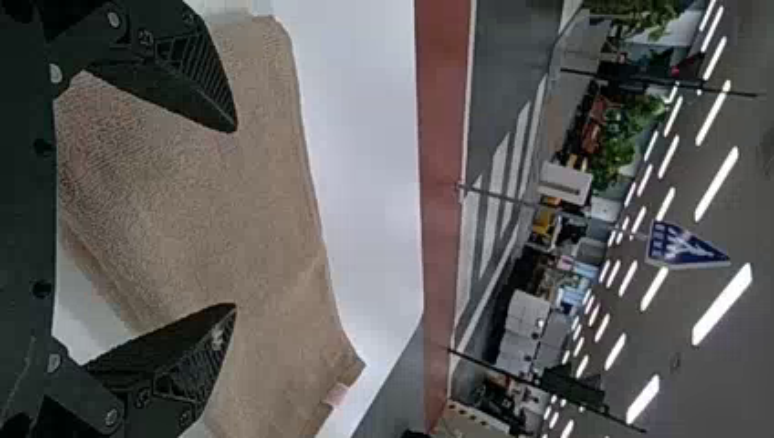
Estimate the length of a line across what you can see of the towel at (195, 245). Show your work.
Actual size ≈ 17.4 cm
Endpoints: (84, 270), (319, 218)
Size in the image = sqrt((319 - 84)^2 + (270 - 218)^2) = 241 px
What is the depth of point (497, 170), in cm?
474.3
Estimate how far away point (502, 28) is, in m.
3.457
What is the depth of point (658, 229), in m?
2.837
